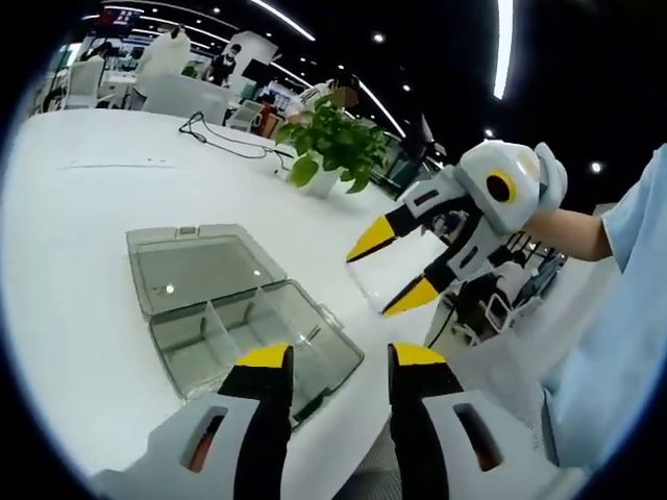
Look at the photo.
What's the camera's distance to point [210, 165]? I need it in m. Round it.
0.44 m
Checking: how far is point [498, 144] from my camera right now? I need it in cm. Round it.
11 cm
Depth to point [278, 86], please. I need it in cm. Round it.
391 cm
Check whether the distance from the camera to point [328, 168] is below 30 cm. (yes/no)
no
